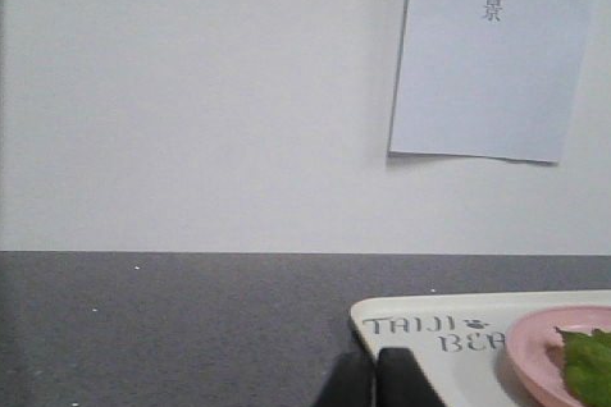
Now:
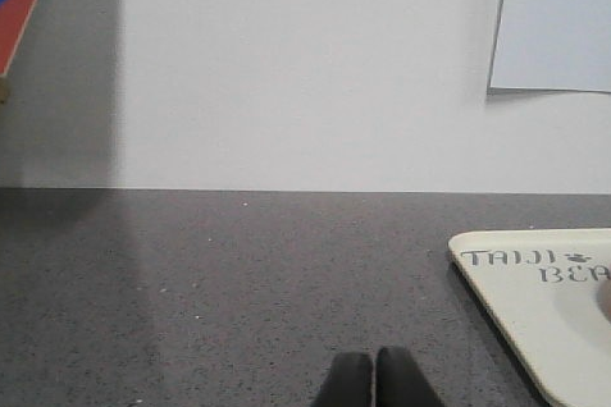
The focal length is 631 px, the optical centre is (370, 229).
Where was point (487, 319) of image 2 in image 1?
hidden
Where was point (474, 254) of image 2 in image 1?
[376, 321]
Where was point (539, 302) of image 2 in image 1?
[439, 374]
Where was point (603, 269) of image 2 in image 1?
[501, 336]
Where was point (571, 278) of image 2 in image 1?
[470, 346]
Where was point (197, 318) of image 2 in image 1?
[75, 405]
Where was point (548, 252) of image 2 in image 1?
[448, 319]
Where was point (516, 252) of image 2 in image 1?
[418, 319]
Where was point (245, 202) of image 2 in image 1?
[137, 266]
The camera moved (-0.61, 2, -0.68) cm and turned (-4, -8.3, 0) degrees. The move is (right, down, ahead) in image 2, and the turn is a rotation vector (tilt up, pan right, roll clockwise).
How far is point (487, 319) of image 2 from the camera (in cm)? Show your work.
In image 1: hidden, so can't triangulate
Estimated depth ≈ 42.7 cm
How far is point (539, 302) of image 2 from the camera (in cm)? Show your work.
In image 1: (439, 374)
Lens distortion: small
Without the rotation = (439, 374) rotated by (4, 8.3, 0) degrees = (532, 331)
Shift in y = 331 - 302 = 29 px
Pixels from centre = 331 - 229 = 102 px
Depth = (focal length · move down - pixels from centre · move ahead) / shift = (631 · 2 - 102 · (-0.68)) / 29 = (1262 - (-69.36)) / 29 = 1331.36 / 29 = 45.9 cm
